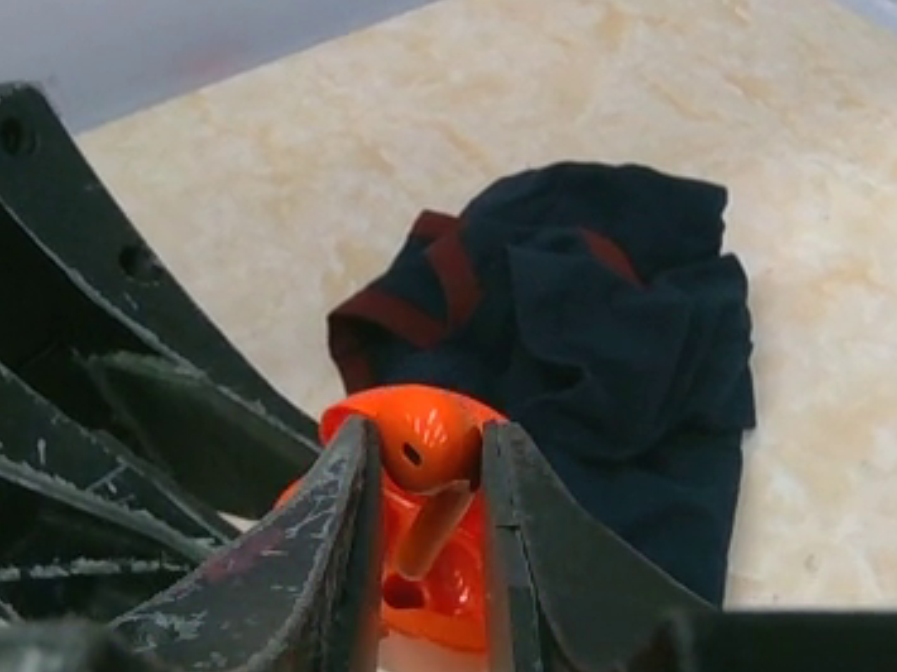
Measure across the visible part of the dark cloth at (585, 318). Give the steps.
True span ~ 19.5 cm
Edges: (418, 220), (754, 417)
Apparent span = sqrt((754 - 418)**2 + (417 - 220)**2) = 389 px
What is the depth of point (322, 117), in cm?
64.3
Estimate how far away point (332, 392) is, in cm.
49.2
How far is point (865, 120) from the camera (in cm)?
64.2
